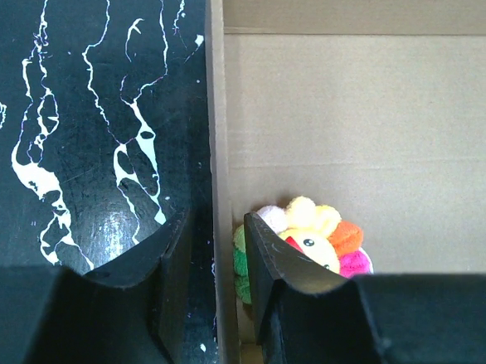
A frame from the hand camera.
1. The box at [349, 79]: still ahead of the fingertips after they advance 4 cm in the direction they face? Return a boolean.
True
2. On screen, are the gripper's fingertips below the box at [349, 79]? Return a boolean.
True
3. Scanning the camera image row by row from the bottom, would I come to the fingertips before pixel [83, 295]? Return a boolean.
False
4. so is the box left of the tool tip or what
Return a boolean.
False
